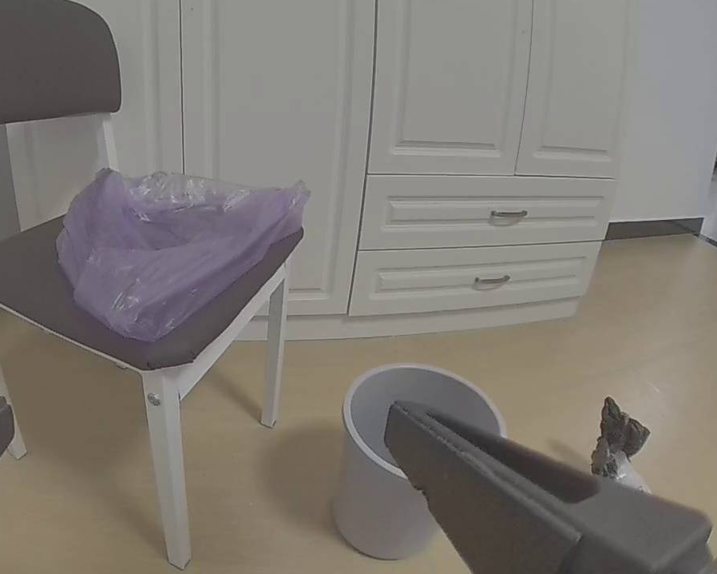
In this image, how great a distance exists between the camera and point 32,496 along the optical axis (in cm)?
53.5

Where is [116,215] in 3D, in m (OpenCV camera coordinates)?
(-0.254, -0.072, 0.387)

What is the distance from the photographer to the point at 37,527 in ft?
1.635

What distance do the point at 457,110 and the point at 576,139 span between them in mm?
387

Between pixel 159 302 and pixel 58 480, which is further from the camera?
pixel 58 480

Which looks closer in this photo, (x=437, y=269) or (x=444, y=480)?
(x=444, y=480)

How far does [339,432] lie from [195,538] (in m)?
0.353

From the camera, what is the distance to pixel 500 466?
0.079 m

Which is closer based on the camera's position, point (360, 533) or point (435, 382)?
point (360, 533)

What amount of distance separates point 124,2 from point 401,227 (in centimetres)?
78.4

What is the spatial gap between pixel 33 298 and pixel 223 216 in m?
0.279

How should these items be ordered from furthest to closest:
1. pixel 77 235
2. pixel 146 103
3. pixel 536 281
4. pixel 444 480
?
pixel 536 281, pixel 146 103, pixel 77 235, pixel 444 480

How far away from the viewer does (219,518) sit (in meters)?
0.632

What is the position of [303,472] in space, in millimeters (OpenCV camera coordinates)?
(-84, 341, 756)

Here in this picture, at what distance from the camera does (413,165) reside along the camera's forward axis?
94.2 cm

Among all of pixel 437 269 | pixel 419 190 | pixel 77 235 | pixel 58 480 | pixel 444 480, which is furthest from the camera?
pixel 437 269

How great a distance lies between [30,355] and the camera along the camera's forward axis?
31.86 inches

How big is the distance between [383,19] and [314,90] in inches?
8.29

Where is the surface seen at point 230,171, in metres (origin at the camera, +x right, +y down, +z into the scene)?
(-0.260, -0.239, 0.815)

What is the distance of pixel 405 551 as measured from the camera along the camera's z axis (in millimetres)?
625

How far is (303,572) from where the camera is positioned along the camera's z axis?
59.0 cm

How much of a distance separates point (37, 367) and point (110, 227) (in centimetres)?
69.1

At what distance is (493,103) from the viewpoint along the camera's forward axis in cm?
93.6
